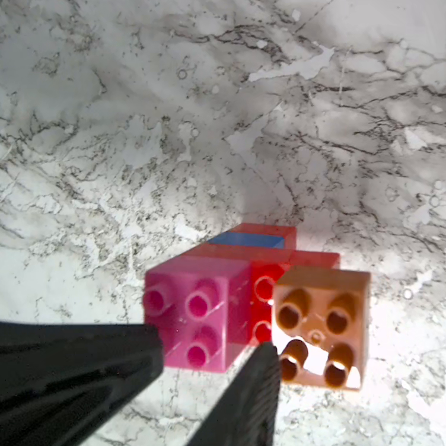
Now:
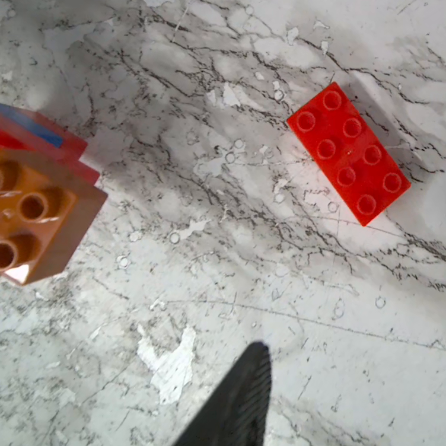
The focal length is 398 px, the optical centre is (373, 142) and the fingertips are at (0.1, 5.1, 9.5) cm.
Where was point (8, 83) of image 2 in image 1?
[215, 197]
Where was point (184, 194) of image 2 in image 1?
[403, 250]
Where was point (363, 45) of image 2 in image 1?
out of view
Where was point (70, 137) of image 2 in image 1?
[287, 231]
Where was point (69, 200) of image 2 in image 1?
[358, 300]
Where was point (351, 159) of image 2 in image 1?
out of view
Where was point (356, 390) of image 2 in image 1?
out of view
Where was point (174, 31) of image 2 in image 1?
[339, 94]
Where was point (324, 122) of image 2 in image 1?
out of view
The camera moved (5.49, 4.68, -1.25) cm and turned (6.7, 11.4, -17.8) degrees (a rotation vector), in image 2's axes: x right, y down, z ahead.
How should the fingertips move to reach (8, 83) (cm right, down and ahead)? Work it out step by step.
Match in image 1: (215, 197)
Lens distortion: small, but non-square pixels can throw off triangulation
Estimated depth ≈ 20.8 cm
Right of the camera ≈ -19.1 cm
Down from the camera ≈ -2.8 cm
From the fingertips = (right, down, depth) - fingertips = (-19.1, -2.8, 20.8) - (0.1, 5.1, 9.5) = (-19.2, -7.9, 11.3) cm
Between the fingers? no
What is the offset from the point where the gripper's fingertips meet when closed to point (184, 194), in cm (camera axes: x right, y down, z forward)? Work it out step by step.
Match in image 1: (403, 250)
Lens distortion: small
With the camera's turn undone = (403, 250) rotated by (-6.7, -11.4, 17.8) degrees = (280, 295)
Shift in y = 295 - 194 = 101 px
Pixels from centre = 295 - 142 = 153 px
Depth = (focal length * move down - pixels from centre * move ahead) / shift = (398 * 4.68 - 153 * (-1.25)) / 101 = (1862.64 - (-191.25)) / 101 = 2053.89 / 101 = 20.3 cm
Right of the camera ≈ -9.6 cm
Down from the camera ≈ 2.5 cm
From the fingertips = (right, down, depth) - fingertips = (-9.6, 2.5, 20.3) - (0.1, 5.1, 9.5) = (-9.7, -2.6, 10.8) cm
Between the fingers? no
